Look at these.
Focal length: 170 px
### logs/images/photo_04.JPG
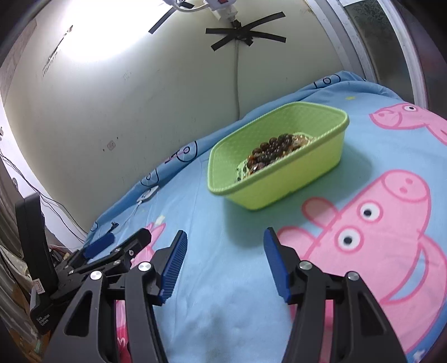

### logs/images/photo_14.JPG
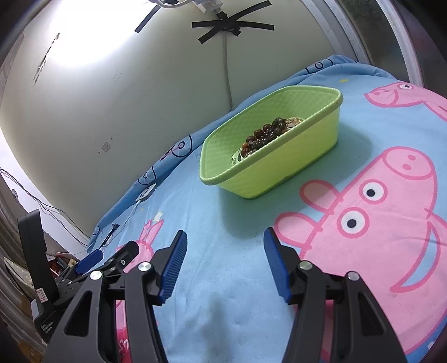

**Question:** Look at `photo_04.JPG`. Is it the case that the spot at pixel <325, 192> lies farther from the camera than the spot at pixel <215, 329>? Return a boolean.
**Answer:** True

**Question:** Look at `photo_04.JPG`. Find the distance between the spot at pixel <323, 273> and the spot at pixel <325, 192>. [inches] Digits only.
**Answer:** 4.2

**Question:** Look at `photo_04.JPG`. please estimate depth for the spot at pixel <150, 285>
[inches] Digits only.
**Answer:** 2.6

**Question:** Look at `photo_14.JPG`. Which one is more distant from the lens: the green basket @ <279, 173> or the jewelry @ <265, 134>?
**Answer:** jewelry

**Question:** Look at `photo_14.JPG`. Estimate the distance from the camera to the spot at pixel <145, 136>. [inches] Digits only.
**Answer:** 17.4

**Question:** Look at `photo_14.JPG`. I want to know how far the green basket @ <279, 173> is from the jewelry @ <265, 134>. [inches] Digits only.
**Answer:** 4.1

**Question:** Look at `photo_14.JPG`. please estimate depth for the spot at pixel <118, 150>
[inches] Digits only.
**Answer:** 18.0

